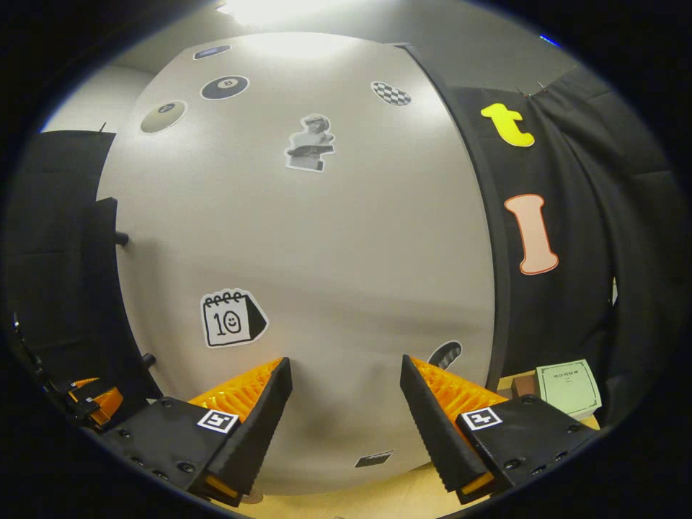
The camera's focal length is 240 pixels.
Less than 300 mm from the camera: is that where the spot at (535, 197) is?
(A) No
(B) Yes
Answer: A
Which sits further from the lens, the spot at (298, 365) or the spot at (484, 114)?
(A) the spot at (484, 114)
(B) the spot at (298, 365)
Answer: A
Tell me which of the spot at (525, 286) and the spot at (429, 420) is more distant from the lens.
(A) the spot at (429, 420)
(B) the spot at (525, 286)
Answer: B
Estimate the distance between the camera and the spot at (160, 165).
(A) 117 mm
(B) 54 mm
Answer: A
